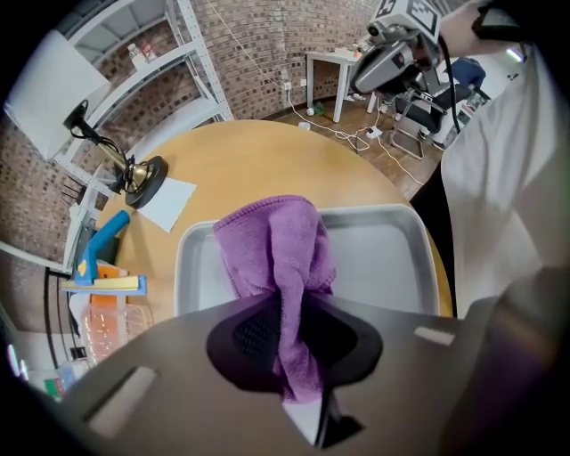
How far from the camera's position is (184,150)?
0.23 m

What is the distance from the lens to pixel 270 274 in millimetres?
95

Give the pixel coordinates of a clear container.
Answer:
[107,325]

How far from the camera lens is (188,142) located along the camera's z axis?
23.5cm

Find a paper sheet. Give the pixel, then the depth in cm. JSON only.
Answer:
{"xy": [167, 200], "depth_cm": 18.0}

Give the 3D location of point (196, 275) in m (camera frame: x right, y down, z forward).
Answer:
(-0.107, 0.056, 0.133)

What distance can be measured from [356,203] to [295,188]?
0.08 meters

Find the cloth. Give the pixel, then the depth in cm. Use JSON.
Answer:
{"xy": [272, 253], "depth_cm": 9.7}

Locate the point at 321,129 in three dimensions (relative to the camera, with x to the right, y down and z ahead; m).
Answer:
(0.379, -1.101, 1.289)

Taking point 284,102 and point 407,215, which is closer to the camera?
point 407,215

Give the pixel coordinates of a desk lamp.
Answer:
[134,169]

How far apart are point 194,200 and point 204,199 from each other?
0.060 ft

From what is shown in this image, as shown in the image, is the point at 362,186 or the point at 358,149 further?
the point at 358,149

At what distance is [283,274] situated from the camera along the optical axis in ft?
0.30

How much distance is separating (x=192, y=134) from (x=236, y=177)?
23.2cm

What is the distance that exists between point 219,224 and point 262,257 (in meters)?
0.04

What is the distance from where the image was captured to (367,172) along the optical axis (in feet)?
0.55

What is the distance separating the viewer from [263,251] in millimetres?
97

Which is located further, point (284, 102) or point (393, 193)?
point (284, 102)

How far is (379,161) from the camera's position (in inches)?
43.03

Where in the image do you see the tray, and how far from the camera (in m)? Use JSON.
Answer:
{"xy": [382, 259], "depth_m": 0.120}

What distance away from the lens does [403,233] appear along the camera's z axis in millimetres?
124
